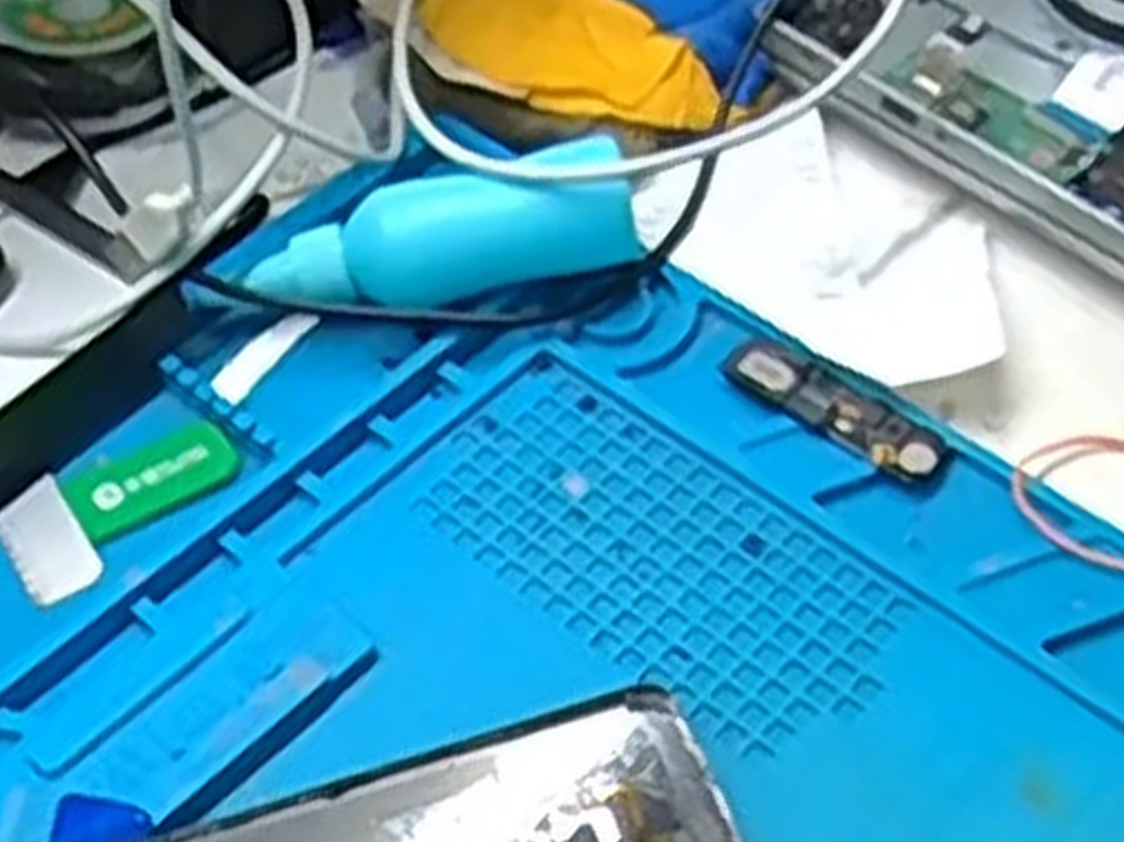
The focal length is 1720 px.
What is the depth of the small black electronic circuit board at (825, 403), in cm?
46.9
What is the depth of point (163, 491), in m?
0.465
